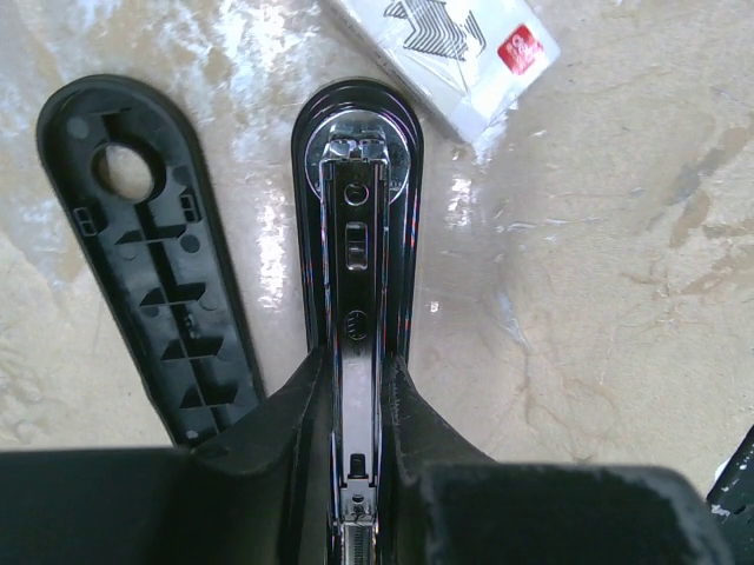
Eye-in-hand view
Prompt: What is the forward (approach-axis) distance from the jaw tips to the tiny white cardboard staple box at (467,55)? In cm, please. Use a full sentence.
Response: Along where the gripper points, the separation between its tips and the tiny white cardboard staple box is 3.0 centimetres.

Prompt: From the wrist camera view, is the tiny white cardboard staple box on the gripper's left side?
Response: Nope

